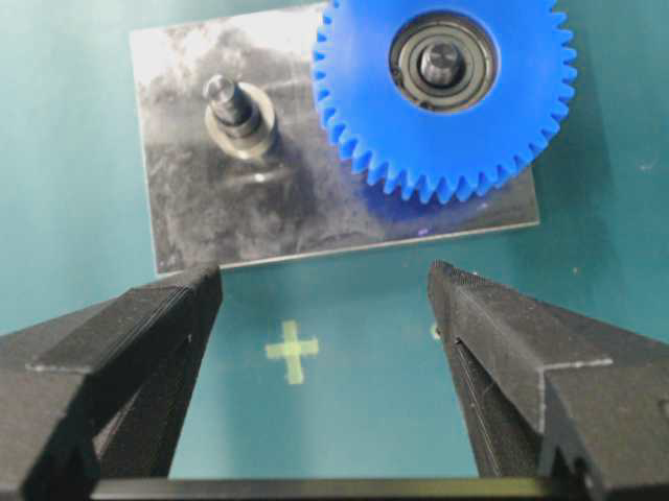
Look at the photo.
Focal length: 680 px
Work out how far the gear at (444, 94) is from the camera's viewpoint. ~213 millimeters
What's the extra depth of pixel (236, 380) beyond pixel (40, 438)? ~203 millimeters
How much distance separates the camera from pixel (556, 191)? ~281 millimeters
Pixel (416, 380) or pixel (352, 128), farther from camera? Pixel (416, 380)
